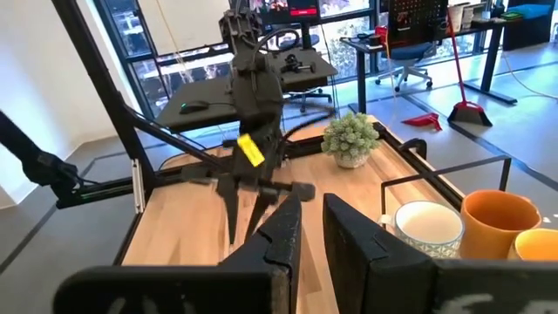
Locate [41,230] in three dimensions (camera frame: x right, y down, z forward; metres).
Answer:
(-1.901, 0.571, 2.186)

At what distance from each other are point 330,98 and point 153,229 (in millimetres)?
3118

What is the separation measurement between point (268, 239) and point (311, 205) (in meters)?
0.615

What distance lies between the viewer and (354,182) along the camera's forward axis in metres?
0.723

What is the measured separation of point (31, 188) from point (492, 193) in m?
3.670

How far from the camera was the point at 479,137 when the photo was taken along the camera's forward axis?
2.316m

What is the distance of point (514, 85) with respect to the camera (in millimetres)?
3024

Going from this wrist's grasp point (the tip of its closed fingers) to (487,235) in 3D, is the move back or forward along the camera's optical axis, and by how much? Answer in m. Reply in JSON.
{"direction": "forward", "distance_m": 0.263}

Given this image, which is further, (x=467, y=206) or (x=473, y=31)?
(x=473, y=31)

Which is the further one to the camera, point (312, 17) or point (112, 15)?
point (112, 15)

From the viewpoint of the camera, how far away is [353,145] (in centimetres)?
69.8

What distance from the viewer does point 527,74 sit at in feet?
10.431

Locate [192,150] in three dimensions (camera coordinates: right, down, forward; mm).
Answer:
(-269, -21, 825)

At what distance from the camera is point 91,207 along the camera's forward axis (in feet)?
7.779

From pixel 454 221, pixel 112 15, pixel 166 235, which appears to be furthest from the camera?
pixel 112 15

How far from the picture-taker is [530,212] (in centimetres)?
38.3

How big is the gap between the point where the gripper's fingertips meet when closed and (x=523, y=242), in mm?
370

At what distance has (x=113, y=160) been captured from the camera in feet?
9.508

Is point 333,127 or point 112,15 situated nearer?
point 333,127

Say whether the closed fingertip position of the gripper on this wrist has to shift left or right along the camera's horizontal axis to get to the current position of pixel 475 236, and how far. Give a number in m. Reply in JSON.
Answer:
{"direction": "right", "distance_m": 0.256}

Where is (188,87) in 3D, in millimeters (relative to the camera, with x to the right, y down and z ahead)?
(-512, -375, 1509)

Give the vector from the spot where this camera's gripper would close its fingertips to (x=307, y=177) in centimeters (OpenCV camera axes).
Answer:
(5.2, 3.6, 66.6)

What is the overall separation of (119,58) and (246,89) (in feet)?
12.576

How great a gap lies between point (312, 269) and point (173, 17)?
3.445 metres

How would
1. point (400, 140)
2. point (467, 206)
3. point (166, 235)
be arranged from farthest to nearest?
point (400, 140), point (166, 235), point (467, 206)

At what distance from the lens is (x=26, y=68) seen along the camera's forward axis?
2.928 m

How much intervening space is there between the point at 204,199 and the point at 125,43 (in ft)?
11.451
